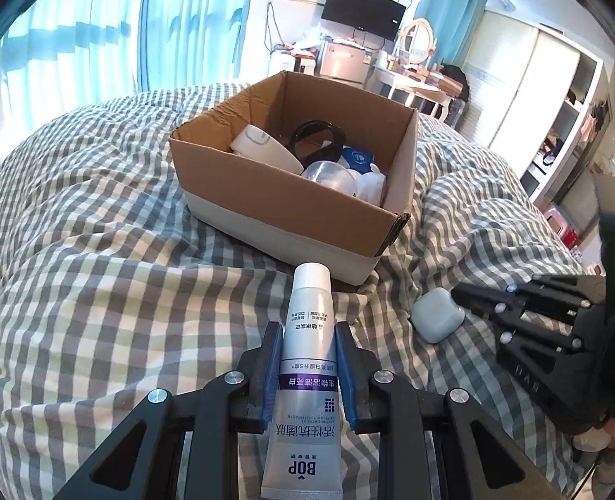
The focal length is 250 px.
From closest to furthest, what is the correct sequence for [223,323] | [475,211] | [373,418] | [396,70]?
1. [373,418]
2. [223,323]
3. [475,211]
4. [396,70]

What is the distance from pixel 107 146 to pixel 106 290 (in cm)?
25.6

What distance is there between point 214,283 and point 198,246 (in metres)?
0.082

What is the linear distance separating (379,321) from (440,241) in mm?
114

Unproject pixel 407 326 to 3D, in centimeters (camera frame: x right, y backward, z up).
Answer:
(9.2, -21.2, -6.9)

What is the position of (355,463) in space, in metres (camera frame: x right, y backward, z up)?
(0.027, -0.102, -0.117)

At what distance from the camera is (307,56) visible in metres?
1.423

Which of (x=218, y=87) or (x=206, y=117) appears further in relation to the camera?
(x=218, y=87)

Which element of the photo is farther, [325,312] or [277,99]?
[277,99]

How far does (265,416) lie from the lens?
6.4 centimetres

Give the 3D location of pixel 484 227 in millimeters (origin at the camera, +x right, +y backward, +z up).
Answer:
(205, -243, 29)

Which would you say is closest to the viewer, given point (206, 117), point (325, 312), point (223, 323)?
point (325, 312)

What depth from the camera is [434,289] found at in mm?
218

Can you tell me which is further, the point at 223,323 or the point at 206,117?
the point at 206,117

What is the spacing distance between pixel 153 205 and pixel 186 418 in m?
0.214

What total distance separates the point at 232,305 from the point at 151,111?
0.460 m

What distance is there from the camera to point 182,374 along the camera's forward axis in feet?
0.336

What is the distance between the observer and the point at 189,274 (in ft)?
0.458

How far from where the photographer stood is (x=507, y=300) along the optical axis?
13.0 centimetres

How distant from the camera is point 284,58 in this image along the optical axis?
1.396 m

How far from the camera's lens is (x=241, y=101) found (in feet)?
0.775

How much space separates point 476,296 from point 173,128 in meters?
0.443

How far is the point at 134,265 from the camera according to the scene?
123mm
